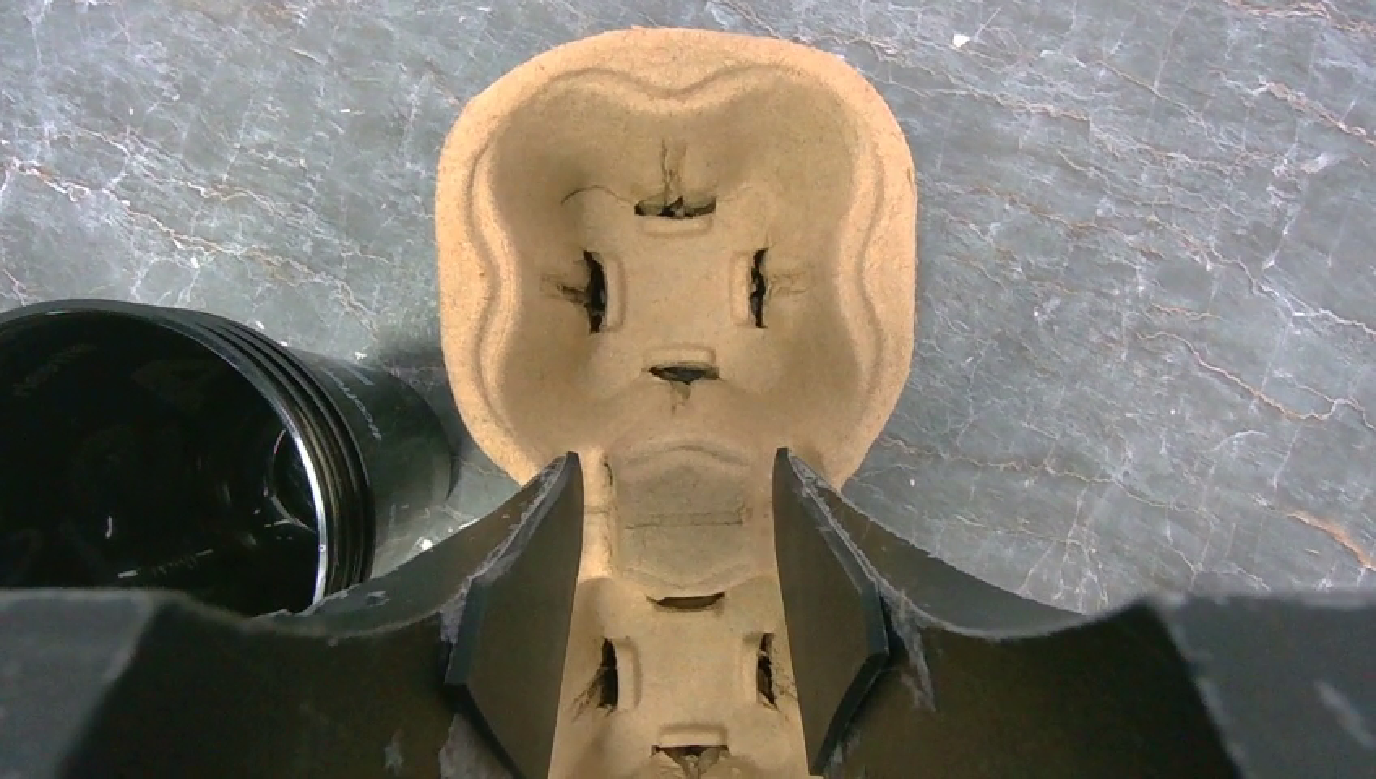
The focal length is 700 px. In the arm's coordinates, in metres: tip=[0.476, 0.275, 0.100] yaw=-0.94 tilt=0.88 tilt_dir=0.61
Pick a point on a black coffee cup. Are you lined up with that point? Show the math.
Black coffee cup: at (226, 463)
Where the gripper would land, going straight down: (676, 469)
Offset right in the image ≈ -0.128 m
Offset up in the image ≈ -0.003 m
Image right, in the arm's axes = (cos(yaw), sin(yaw)) = (cos(-0.94), sin(-0.94)) = (0.590, -0.808)
Image up, in the arm's axes = (-sin(yaw), cos(yaw)) = (0.808, 0.590)
Move = offset right × image right + offset up × image up = -0.128 × (0.590, -0.808) + (-0.003) × (0.808, 0.590) = (-0.078, 0.102) m
New position = tip + move = (0.476, 0.275) + (-0.078, 0.102) = (0.398, 0.377) m
Length of the move = √((-0.078)² + 0.102²) = 0.128 m
Lined up (within 0.02 m)? 0.128 ≥ 0.02, so no
